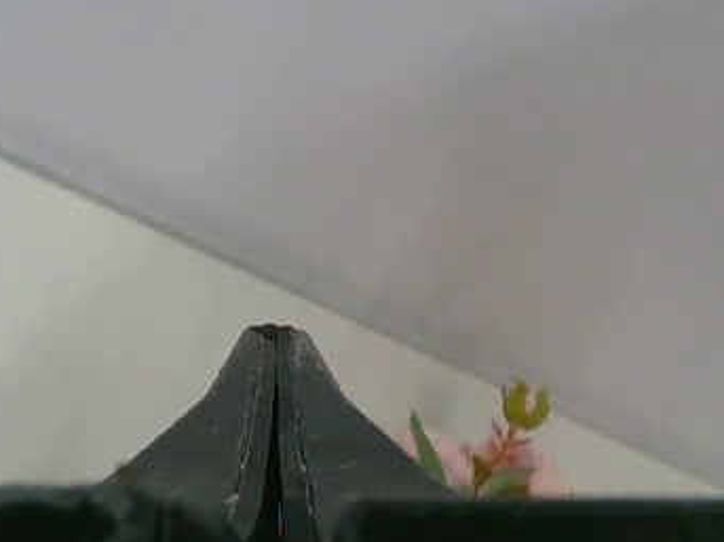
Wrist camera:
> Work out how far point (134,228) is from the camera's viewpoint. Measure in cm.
About 72.3 cm.
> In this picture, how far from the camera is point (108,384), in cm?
About 60.1 cm.
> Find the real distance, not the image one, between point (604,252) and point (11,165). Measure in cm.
About 51.9 cm.
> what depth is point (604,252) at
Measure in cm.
About 62.6 cm.
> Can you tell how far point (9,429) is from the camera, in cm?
About 55.1 cm.
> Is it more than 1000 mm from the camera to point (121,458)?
No.
